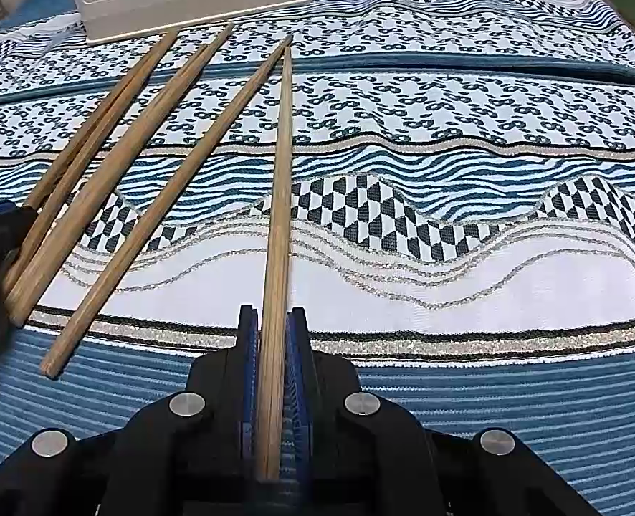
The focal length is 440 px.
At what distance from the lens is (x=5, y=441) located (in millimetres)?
126

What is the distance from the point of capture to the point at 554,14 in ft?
0.897

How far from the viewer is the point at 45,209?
0.185 metres

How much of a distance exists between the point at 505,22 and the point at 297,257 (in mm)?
232

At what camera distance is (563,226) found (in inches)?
6.60

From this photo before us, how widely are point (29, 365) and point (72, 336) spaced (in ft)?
0.079

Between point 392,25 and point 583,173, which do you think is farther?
point 392,25

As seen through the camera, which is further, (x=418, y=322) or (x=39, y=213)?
(x=39, y=213)

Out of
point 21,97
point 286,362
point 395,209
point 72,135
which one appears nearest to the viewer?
point 286,362

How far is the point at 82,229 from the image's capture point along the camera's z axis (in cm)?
18.3

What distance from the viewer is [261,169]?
0.197 meters

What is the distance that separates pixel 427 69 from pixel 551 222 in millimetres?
120

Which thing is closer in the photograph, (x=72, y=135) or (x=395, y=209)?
(x=395, y=209)

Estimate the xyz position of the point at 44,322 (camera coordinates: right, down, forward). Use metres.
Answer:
(-0.111, 0.030, 0.156)

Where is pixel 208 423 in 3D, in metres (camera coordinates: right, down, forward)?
(-0.020, 0.031, 0.077)

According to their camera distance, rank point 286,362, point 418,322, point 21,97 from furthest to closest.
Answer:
point 21,97, point 418,322, point 286,362

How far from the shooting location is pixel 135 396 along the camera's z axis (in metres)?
0.139

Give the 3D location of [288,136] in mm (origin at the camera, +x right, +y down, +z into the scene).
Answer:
(-14, -59, 208)

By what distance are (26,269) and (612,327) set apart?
24.4 centimetres

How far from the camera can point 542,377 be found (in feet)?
0.439

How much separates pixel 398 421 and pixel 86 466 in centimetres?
5.8

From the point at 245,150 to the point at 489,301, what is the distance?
0.130m

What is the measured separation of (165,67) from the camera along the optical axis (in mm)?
256
